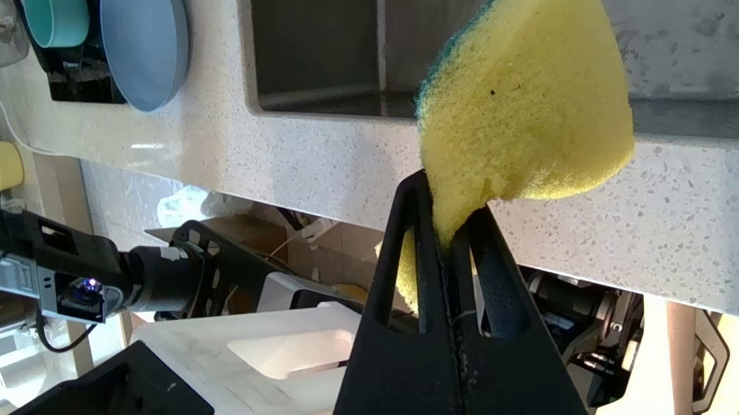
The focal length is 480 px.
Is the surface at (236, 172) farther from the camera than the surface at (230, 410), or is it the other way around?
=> the surface at (236, 172)
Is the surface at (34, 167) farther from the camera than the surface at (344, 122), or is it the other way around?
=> the surface at (34, 167)
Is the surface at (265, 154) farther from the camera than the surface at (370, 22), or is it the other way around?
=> the surface at (370, 22)
